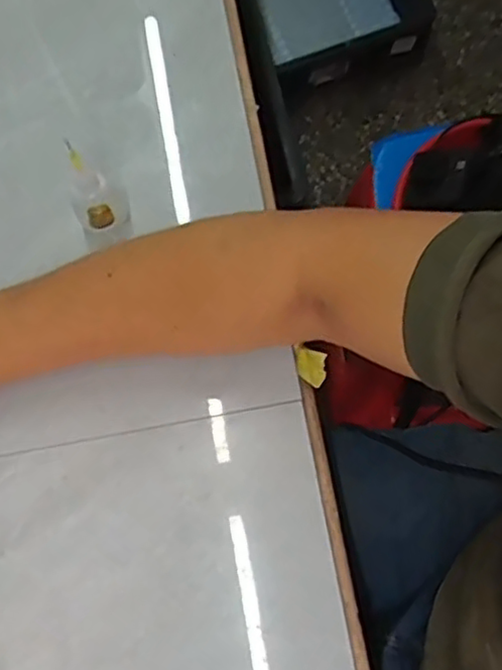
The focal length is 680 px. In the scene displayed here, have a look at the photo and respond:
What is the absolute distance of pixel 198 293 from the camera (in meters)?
0.408

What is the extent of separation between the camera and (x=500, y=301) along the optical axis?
11.88 inches

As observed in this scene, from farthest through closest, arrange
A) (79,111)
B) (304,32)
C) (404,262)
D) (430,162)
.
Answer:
1. (304,32)
2. (430,162)
3. (79,111)
4. (404,262)

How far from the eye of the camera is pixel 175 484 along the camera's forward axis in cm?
47.4

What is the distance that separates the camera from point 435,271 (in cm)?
31.6

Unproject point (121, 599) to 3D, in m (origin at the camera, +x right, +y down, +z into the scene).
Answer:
(-0.088, 0.181, 0.456)

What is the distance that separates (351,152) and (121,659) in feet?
3.701

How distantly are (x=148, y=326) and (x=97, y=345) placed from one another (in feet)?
0.130

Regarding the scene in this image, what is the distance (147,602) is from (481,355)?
287 millimetres

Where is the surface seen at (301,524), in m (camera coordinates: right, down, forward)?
(0.036, 0.132, 0.463)

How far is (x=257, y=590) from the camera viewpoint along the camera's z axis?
0.449 meters

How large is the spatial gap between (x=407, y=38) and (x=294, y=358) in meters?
1.076

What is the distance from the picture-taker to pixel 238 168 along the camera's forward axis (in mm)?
544

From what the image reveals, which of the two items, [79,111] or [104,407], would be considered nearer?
[104,407]

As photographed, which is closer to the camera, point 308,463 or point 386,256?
point 386,256

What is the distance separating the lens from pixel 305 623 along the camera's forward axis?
1.458 feet

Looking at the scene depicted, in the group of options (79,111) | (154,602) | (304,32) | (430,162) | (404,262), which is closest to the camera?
(404,262)

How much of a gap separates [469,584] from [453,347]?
242 millimetres

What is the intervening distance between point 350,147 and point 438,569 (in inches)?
39.55

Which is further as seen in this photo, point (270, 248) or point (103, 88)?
point (103, 88)

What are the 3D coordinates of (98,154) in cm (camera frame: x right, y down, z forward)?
(-11.7, -13.7, 55.7)

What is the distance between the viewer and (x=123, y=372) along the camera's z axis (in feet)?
1.620

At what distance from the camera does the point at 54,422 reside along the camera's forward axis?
492 mm
